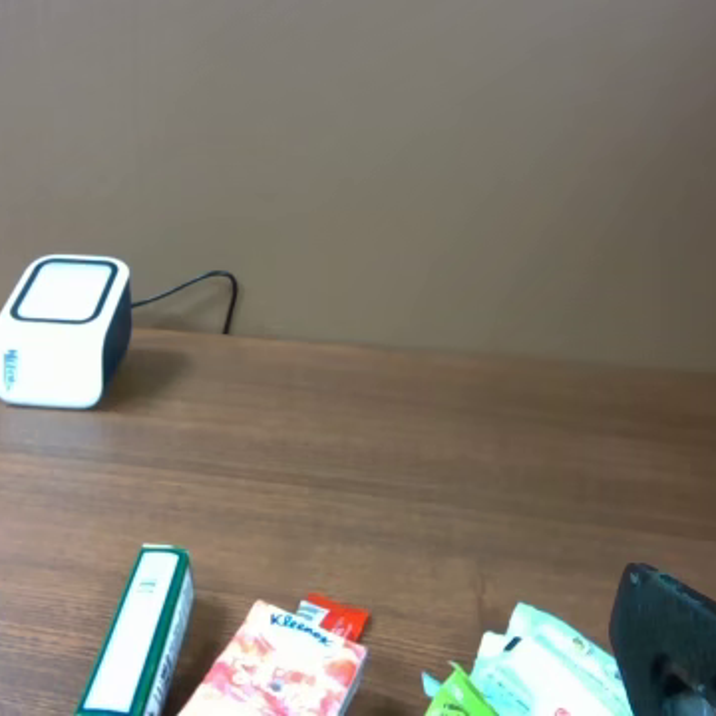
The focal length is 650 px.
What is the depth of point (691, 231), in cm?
55.9
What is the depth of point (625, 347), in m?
0.61
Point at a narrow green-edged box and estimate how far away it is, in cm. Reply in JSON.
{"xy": [130, 679], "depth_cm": 25.3}
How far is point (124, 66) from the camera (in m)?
0.55
